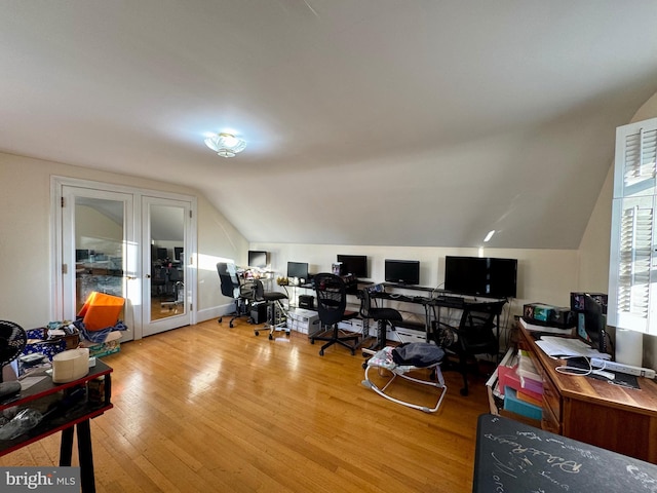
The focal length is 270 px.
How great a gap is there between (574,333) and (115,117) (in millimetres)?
3945

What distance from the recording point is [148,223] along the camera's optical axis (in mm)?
4047

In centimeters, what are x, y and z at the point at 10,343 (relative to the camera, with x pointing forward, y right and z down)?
(123, -146, 44)

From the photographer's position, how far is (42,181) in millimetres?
3145

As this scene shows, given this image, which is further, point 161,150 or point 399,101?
point 161,150

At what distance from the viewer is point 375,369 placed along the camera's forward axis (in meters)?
3.19

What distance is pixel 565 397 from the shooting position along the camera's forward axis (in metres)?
1.32

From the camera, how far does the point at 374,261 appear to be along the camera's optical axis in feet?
14.5

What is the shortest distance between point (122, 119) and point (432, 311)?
13.3ft

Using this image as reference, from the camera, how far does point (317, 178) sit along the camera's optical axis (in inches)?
133

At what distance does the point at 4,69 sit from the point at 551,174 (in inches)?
153

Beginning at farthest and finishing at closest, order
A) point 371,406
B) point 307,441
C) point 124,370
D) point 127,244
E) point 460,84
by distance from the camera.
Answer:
point 127,244 → point 124,370 → point 371,406 → point 307,441 → point 460,84

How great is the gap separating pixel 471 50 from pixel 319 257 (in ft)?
13.1

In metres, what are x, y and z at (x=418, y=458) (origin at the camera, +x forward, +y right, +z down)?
(1.86, 0.62, 1.46)

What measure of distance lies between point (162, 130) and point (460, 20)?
2219mm

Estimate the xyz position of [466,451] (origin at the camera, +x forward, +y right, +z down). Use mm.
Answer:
(1923, 988, 1465)

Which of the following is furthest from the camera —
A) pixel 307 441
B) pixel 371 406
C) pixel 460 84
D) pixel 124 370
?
pixel 124 370

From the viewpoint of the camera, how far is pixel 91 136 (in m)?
2.37

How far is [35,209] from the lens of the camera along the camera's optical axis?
10.2 feet

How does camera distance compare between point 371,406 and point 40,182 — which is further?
point 40,182

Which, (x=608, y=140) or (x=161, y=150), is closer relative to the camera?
(x=608, y=140)

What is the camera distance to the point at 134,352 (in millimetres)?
3520

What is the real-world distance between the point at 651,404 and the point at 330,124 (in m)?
2.31
